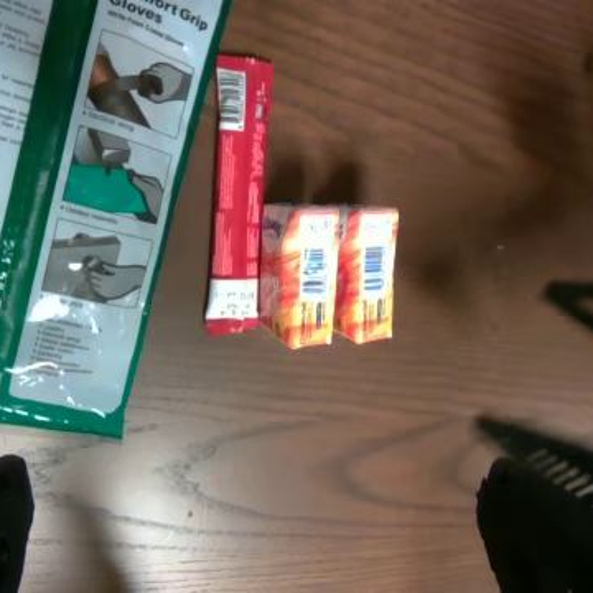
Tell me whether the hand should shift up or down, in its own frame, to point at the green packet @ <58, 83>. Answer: Up.
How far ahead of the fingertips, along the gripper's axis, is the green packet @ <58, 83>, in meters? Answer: 0.208 meters.
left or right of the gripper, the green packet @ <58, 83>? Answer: Left.
